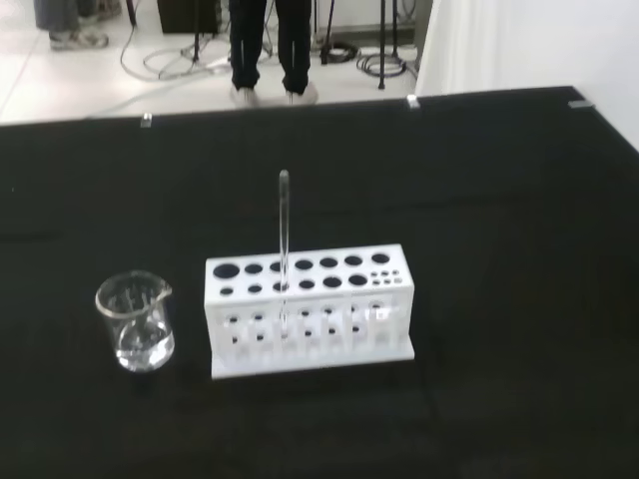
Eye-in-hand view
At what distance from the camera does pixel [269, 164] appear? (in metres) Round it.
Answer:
1.01 metres
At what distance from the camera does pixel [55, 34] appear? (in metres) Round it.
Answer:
3.04 metres
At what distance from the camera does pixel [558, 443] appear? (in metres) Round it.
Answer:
0.62 metres
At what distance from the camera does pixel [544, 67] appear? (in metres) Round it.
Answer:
1.36 metres
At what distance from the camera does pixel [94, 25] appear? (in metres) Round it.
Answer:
3.29 metres
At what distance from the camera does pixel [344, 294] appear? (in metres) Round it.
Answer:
0.66 metres
